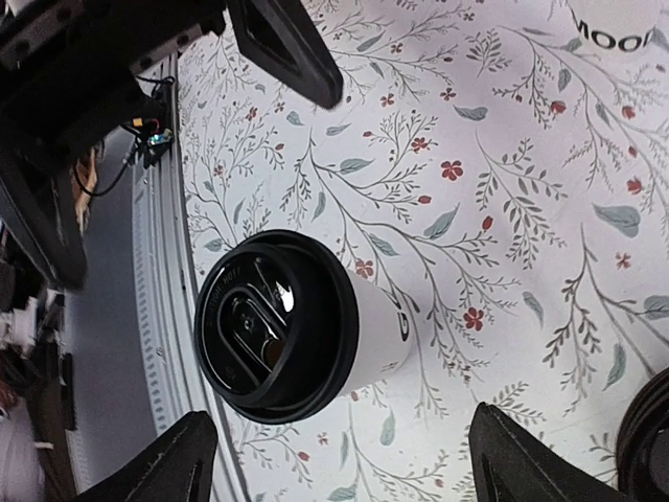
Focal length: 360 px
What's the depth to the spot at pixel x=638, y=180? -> About 16.6 cm.
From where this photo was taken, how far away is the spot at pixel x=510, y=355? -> About 19.1 cm.
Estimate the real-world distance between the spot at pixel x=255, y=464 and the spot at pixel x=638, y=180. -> About 36.5 cm.
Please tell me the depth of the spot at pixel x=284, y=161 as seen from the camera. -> About 33.6 cm.
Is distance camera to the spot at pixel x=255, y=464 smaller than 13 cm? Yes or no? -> No.
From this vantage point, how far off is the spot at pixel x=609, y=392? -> About 15.1 cm.
